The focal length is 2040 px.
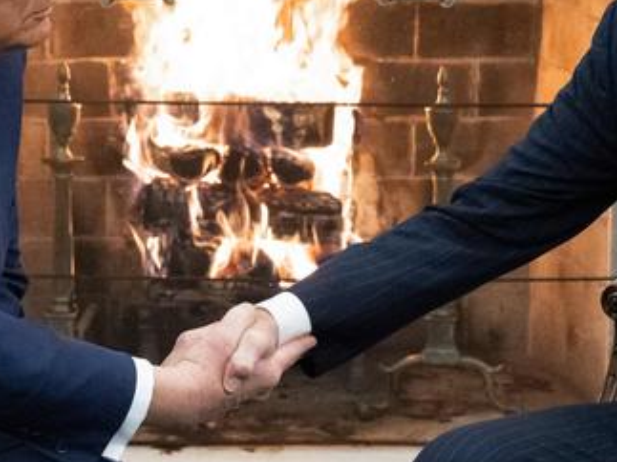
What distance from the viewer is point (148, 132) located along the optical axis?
4.20 meters

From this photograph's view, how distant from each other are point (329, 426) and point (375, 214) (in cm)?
46

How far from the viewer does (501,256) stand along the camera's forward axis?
2563mm

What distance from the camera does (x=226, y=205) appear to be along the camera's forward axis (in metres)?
4.24

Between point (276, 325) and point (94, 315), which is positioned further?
point (94, 315)

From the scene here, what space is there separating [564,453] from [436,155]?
1.89m

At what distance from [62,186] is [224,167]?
1.11 feet

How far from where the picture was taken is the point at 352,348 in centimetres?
255

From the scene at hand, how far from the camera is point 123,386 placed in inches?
91.2

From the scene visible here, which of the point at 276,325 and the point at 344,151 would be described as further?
the point at 344,151

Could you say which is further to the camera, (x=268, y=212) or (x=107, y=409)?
(x=268, y=212)

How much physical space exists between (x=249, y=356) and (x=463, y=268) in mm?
301

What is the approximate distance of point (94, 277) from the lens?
169 inches

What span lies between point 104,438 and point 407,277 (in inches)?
17.5

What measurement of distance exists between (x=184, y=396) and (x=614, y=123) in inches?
24.4

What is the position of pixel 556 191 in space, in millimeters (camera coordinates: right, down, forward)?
(311, -49, 2544)

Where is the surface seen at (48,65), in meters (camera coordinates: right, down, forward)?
(-0.54, -0.34, 4.22)

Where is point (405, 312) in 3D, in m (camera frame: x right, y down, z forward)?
(0.12, 0.10, 2.54)

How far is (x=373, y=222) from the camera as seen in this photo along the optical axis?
14.0 ft

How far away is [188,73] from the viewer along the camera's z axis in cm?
419

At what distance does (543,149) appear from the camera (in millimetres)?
2538
